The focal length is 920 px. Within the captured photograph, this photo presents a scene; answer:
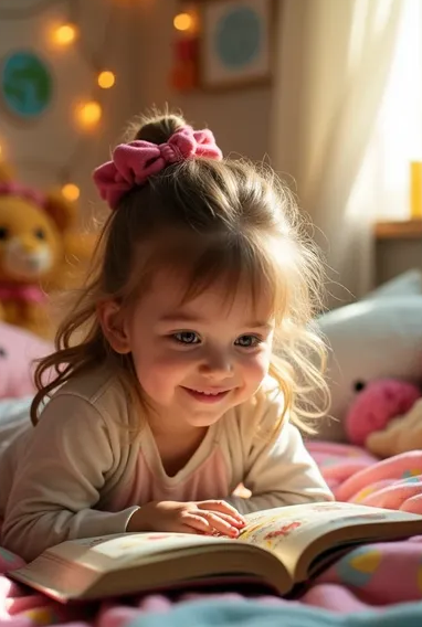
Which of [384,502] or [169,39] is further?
[169,39]

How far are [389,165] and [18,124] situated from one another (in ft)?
3.47

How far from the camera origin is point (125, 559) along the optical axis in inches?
32.5

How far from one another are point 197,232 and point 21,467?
1.18 feet

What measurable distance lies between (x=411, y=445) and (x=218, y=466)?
42cm

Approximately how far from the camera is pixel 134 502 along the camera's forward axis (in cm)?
117

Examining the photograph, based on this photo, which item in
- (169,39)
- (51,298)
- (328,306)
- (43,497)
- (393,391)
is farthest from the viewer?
(169,39)

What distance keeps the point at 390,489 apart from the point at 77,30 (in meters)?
2.03

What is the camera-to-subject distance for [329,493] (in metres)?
1.21

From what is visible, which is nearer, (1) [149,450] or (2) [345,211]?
(1) [149,450]

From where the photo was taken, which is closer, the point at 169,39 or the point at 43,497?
the point at 43,497

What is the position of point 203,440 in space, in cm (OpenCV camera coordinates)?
(-1, 17, 120)

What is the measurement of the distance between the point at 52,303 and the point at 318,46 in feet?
3.99

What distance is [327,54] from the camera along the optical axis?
2.27 metres

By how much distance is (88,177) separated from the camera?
2.80 m

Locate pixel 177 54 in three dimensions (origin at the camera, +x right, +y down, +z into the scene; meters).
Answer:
(-0.10, -0.76, 2.74)

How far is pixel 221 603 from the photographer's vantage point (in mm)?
746

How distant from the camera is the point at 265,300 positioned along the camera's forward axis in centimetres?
107

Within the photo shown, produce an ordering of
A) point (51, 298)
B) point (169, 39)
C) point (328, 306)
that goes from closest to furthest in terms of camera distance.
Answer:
point (51, 298) → point (328, 306) → point (169, 39)

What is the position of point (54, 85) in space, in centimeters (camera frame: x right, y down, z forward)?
(-46, -67, 271)

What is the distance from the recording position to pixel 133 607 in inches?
31.6

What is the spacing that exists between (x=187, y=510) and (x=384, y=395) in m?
0.72

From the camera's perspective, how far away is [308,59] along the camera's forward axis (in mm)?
2299
